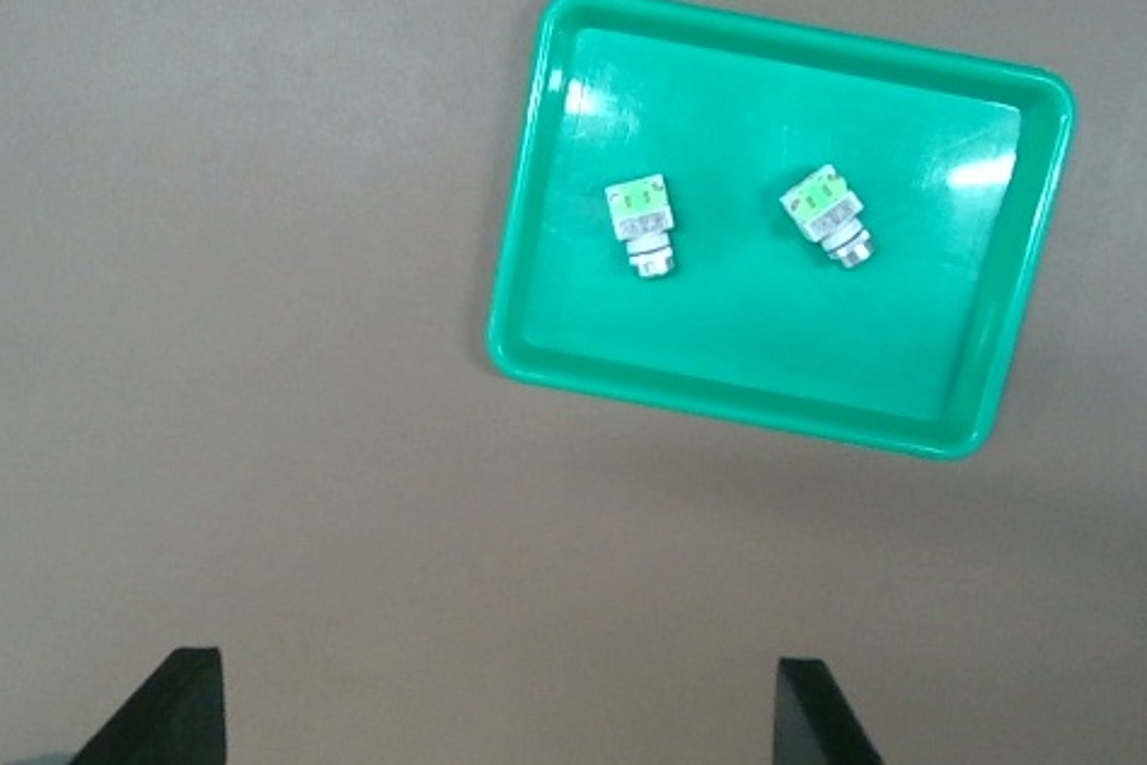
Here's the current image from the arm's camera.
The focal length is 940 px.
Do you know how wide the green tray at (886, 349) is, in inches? 13.2in
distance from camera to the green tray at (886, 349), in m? 0.631m
